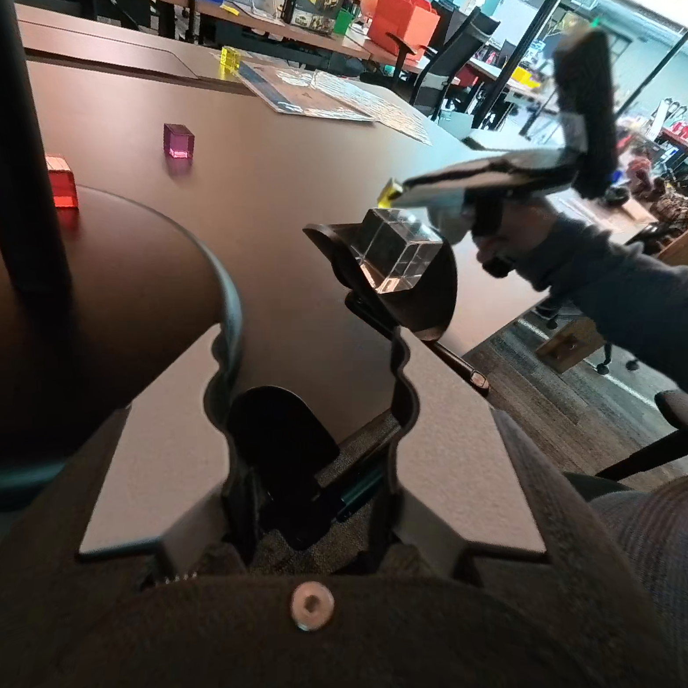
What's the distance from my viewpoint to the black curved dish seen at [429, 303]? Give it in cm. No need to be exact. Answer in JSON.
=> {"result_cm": 25}
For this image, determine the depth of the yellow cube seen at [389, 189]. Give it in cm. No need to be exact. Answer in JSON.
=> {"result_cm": 35}
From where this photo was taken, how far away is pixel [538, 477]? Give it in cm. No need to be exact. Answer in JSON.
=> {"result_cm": 8}
